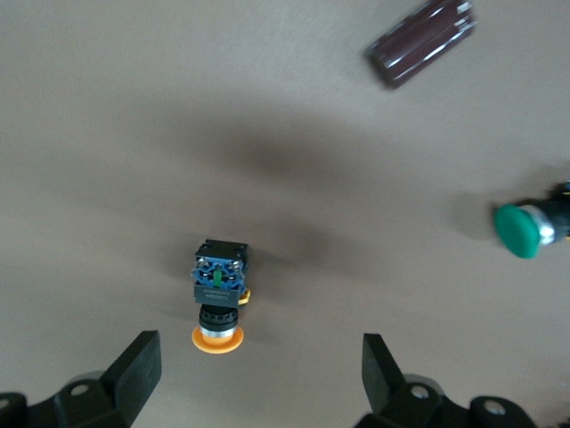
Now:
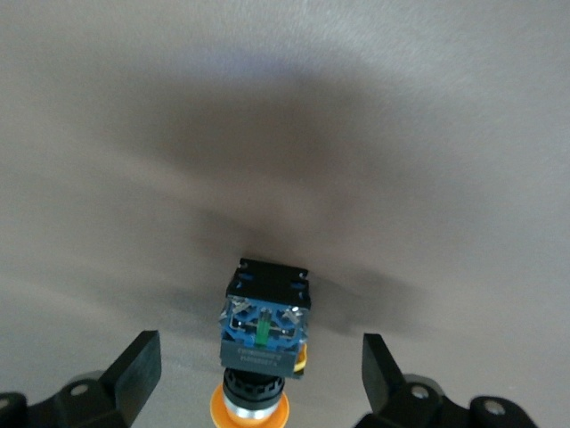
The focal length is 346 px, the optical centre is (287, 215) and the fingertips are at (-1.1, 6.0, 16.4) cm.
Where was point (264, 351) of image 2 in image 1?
[219, 290]
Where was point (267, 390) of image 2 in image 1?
[224, 317]
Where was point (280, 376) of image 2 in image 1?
[234, 308]
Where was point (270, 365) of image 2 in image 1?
[223, 299]
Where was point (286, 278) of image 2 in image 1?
[232, 247]
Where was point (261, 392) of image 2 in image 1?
[220, 319]
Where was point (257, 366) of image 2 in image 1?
[216, 301]
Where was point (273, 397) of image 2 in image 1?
[230, 322]
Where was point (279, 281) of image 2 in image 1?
[227, 248]
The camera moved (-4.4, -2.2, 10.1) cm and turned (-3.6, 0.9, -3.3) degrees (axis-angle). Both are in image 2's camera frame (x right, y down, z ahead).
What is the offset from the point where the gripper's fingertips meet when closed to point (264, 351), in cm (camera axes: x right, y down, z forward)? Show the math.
Same point in image 1: (219, 290)
Lens distortion: small
With the camera's turn undone = (219, 290) rotated by (3.6, -0.9, 3.3) degrees = (211, 264)
Shift in y = 264 - 351 = -87 px
Pixels from centre = 264 - 215 = 49 px
Depth = (focal length * move down - pixels from centre * move ahead) / shift = (346 * (-2.2) - 49 * 10.1) / (-87) = (-761.2 - 494.9) / (-87) = -1256.1 / (-87) = 14.4 cm
Right of the camera = (x - centre x) * depth / focal length = (264 - 287) * 14.4 / 346 = -1.0 cm
Down from the camera = (y - centre y) * depth / focal length = (351 - 215) * 14.4 / 346 = 5.7 cm
From the fingertips = (right, down, depth) - fingertips = (-1.0, 5.7, 14.4) - (-1.1, 6.0, 16.4) = (0.1, -0.3, -2.0) cm
Between the fingers? yes
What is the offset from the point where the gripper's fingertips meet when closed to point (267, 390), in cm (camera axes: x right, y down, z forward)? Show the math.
Same point in image 1: (224, 317)
Lens distortion: small
With the camera's turn undone = (224, 317) rotated by (3.6, -0.9, 3.3) degrees = (214, 290)
Shift in y = 290 - 390 = -100 px
Pixels from centre = 290 - 215 = 75 px
Depth = (focal length * move down - pixels from centre * move ahead) / shift = (346 * (-2.2) - 75 * 10.1) / (-100) = (-761.2 - 757.5) / (-100) = -1518.7 / (-100) = 15.2 cm
Right of the camera = (x - centre x) * depth / focal length = (267 - 287) * 15.2 / 346 = -0.9 cm
Down from the camera = (y - centre y) * depth / focal length = (390 - 215) * 15.2 / 346 = 7.7 cm
From the fingertips = (right, down, depth) - fingertips = (-0.9, 7.7, 15.2) - (-1.1, 6.0, 16.4) = (0.2, 1.7, -1.2) cm
Between the fingers? maybe
